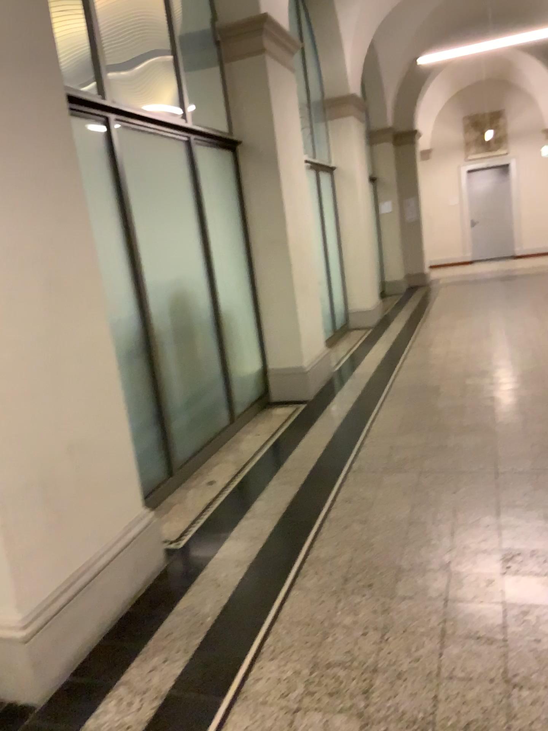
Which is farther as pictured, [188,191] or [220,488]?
[188,191]

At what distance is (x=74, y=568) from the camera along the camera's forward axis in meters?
2.23

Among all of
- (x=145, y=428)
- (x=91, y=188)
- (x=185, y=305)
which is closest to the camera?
(x=91, y=188)

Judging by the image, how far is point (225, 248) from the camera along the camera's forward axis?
4617 millimetres

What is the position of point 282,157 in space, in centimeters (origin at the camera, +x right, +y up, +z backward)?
(8, 164, -498)

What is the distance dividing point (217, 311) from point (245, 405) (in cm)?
87

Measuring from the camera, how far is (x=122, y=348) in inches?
128

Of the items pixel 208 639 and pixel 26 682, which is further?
pixel 208 639

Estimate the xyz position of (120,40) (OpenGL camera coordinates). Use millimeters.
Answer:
(-867, 1801, -3451)

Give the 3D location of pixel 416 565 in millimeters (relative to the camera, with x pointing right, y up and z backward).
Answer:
(596, -861, -2518)

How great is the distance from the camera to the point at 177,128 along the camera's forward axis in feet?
13.0

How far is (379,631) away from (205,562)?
0.93 m

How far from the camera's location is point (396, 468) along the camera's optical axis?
3.55 m

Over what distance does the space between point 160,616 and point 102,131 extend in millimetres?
2386

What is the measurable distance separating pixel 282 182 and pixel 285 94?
71 cm

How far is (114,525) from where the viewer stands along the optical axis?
98.4 inches

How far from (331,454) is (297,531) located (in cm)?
100

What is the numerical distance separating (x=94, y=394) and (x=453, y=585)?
1593 mm

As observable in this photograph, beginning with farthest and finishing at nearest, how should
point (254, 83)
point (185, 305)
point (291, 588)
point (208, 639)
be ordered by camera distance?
point (254, 83), point (185, 305), point (291, 588), point (208, 639)

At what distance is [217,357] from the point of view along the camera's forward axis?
4.41m

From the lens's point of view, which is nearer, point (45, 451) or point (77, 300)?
point (45, 451)

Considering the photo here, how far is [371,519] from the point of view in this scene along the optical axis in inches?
117

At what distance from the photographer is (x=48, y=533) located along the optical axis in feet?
7.00
